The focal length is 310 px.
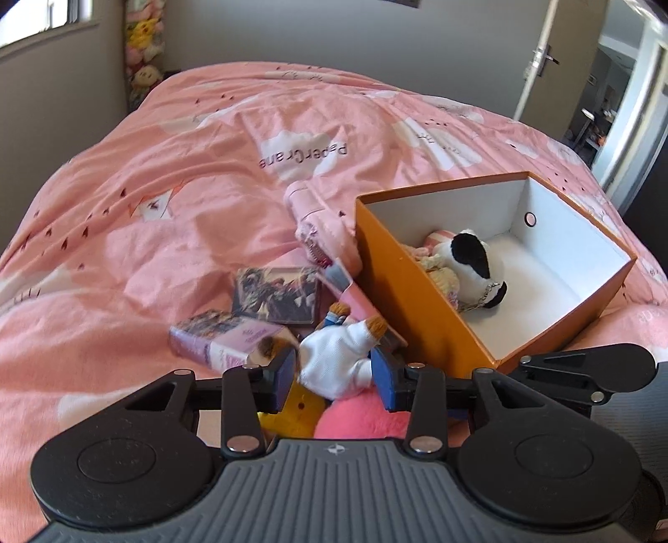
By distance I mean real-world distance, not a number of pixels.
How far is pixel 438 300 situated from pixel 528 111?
2245 millimetres

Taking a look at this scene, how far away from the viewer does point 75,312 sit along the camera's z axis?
19.8 centimetres

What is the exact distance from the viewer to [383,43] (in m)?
1.558

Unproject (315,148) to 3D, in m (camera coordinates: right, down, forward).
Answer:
(-0.037, -0.243, 0.543)

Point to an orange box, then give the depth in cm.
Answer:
[422, 288], 24.4 cm

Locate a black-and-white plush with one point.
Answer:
(472,267)

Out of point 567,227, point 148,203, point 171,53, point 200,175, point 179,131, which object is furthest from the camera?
point 171,53

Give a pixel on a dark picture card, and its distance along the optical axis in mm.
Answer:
(278, 295), 305 mm

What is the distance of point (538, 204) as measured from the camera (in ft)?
1.298

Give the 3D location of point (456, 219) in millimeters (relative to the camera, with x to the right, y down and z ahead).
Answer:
(161, -81, 392)

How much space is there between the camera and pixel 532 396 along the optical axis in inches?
2.83

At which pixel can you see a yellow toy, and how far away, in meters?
[299,412], 0.213 meters

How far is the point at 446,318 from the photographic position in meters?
0.219

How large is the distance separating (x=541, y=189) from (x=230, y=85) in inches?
34.95

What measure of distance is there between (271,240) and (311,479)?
0.350 m

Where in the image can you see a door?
[539, 63]

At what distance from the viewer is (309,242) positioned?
326 mm

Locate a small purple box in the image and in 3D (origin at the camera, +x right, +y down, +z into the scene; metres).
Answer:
[221,343], at (-0.092, 0.052, 0.238)

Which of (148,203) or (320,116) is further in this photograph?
(320,116)

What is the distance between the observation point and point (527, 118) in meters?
1.689

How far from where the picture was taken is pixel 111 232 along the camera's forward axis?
0.343m

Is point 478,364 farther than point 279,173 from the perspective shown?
No

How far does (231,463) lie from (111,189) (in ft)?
1.677
